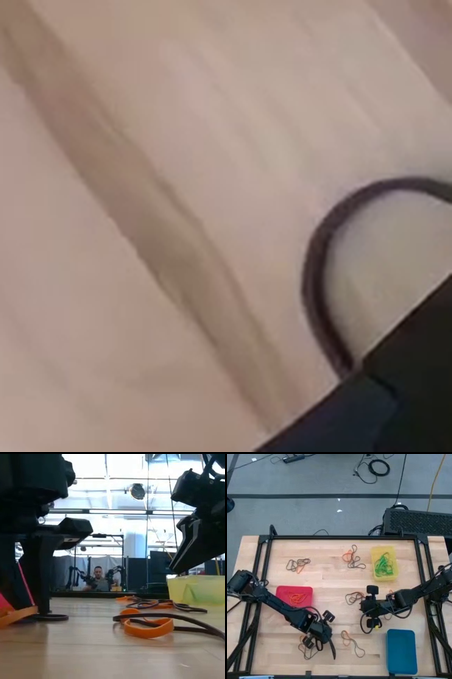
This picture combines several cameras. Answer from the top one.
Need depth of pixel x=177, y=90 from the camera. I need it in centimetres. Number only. 12.7
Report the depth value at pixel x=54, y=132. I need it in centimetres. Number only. 13.7
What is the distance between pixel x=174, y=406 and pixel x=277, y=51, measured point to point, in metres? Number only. 0.051
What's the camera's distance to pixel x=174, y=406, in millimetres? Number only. 133
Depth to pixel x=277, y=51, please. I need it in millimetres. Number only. 120
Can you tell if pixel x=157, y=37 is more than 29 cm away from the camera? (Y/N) N
